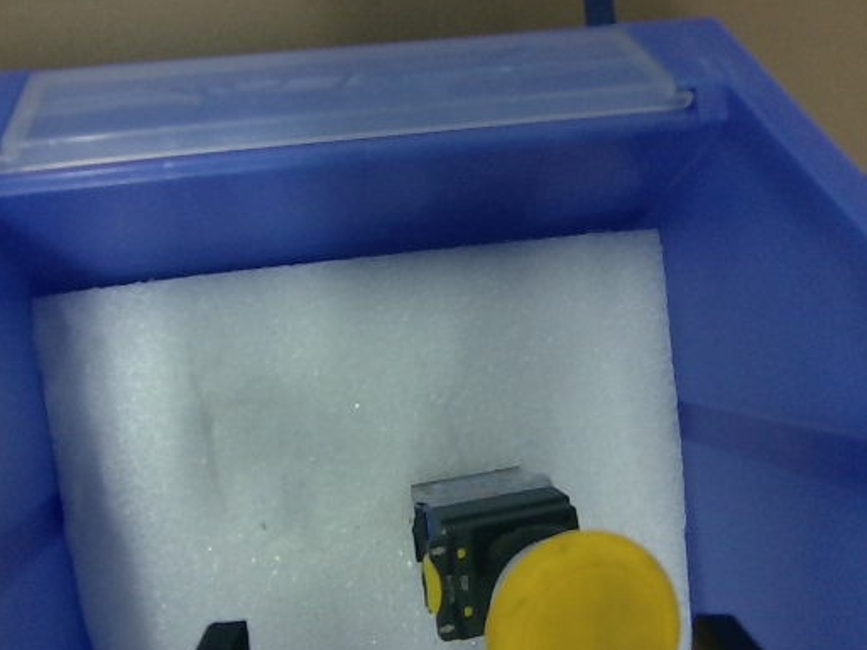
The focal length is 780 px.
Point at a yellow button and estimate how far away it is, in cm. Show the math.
Location: (582, 622)
Edge pixels: (485, 633), (678, 633)
Size in pixels = 678 − 485 = 193 px
Real size ≈ 3.7 cm
Distance = focal length × real size / size in pixels = 780 × 3.7 / 193 = 15.0 cm
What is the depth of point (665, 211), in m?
0.22
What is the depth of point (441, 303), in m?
0.21
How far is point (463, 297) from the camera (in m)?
0.22
